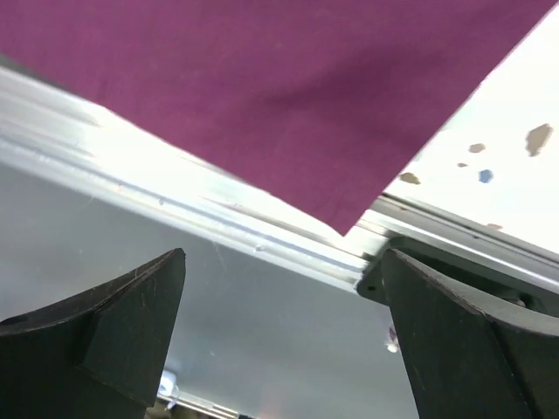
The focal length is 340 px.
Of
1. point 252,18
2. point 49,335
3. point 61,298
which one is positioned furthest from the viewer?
point 61,298

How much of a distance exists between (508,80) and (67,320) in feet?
0.643

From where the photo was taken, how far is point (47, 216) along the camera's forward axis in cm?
32.0

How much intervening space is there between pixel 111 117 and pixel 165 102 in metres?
0.046

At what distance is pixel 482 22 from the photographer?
0.148m

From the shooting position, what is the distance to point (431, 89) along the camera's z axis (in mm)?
171

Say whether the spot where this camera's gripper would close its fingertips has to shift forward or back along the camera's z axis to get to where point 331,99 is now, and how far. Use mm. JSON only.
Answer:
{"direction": "forward", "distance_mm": 36}

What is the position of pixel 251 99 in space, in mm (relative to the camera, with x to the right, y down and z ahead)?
(-20, -66, 196)

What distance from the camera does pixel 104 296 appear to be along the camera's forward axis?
0.090 m

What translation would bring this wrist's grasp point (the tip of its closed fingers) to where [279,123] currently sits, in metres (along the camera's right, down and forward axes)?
(-0.003, -0.072, 0.052)

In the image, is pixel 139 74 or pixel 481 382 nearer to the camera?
pixel 481 382

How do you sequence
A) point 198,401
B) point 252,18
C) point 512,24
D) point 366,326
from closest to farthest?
point 512,24, point 252,18, point 366,326, point 198,401

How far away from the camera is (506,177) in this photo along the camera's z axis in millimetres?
195

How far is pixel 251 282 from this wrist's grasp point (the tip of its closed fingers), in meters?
0.177

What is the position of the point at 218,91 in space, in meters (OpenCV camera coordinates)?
(-0.039, -0.071, 0.197)

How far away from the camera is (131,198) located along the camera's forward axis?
27.7 cm

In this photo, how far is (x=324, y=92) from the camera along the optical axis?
0.603 feet

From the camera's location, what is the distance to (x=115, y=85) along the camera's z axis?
0.209 metres

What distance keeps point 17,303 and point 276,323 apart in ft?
1.266

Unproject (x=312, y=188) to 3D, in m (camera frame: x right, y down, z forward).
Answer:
(0.017, -0.017, 0.229)

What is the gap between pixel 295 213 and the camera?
249 mm

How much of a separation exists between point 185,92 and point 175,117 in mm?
19

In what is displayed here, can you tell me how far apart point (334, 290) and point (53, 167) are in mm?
251

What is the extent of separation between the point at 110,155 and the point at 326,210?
0.162m

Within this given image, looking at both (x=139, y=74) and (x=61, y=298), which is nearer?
(x=139, y=74)

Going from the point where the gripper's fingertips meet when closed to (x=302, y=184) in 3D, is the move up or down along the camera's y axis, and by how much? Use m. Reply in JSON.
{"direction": "up", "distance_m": 0.038}

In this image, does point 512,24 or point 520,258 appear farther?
point 520,258
